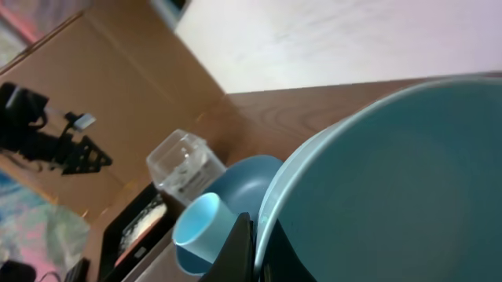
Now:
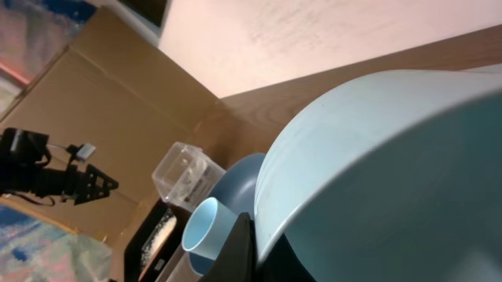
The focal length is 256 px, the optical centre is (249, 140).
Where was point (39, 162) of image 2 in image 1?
[34, 124]
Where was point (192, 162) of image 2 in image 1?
[192, 153]
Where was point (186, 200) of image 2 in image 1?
[180, 191]
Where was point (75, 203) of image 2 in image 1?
[63, 173]
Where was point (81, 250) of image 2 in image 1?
[57, 221]
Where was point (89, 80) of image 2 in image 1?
[98, 50]
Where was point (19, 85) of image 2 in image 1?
[25, 41]
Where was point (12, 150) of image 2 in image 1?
[8, 106]
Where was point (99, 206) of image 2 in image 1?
[85, 180]
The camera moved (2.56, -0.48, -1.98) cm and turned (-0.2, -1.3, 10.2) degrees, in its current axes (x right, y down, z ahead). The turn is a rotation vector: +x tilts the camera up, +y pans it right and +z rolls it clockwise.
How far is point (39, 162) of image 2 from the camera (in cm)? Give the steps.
In image 1: (34, 124)
Lens distortion: small
Corrected for the turn = (34, 124) rotated by (0.2, 1.3, -10.2) degrees = (44, 161)
Shift in x = 44 - 39 = 5 px, too small to triangulate
Depth by eye ≈ 52.7 cm
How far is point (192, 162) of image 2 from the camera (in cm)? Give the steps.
In image 1: (192, 153)
Lens distortion: small
Corrected for the turn = (192, 153) rotated by (0.2, 1.3, -10.2) degrees = (201, 161)
Shift in x = 201 - 192 = 9 px, too small to triangulate
Depth by eye ≈ 54.1 cm
